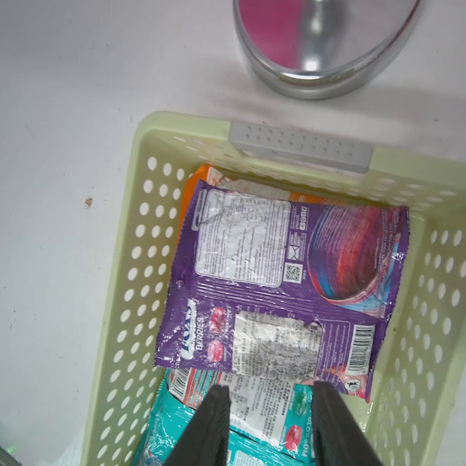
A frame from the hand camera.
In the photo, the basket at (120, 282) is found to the left of the gripper.
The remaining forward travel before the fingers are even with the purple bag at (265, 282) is 9.7 cm.
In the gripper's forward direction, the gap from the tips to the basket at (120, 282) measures 8.5 cm.
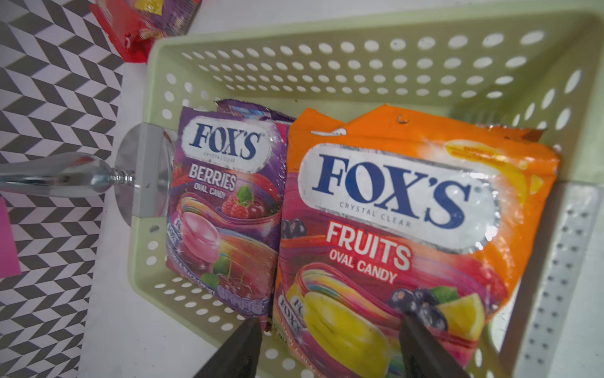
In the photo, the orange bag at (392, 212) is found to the right of the gripper.
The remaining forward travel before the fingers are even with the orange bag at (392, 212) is 2.5 cm.
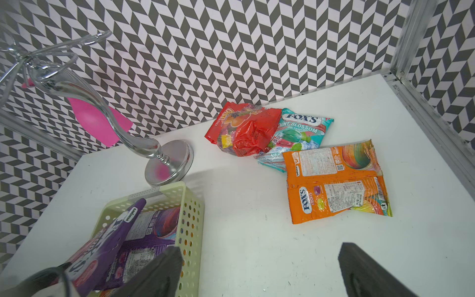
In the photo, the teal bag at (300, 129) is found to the right of the gripper.
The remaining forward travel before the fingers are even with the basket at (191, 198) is 20.1 cm.
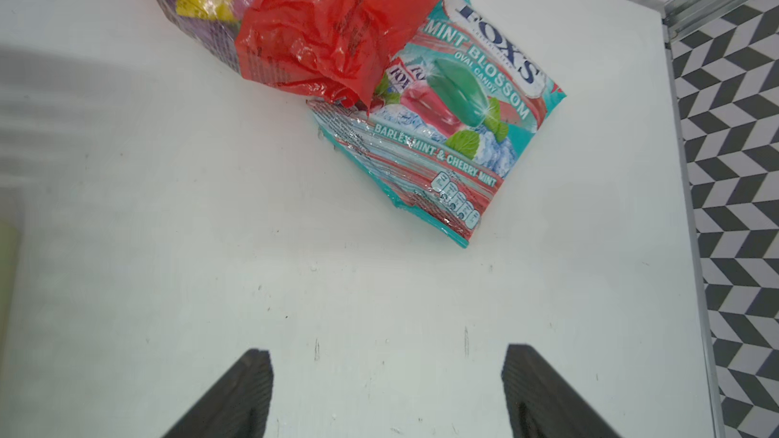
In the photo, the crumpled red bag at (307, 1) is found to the left of the gripper.
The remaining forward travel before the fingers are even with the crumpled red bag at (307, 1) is 12.0 cm.
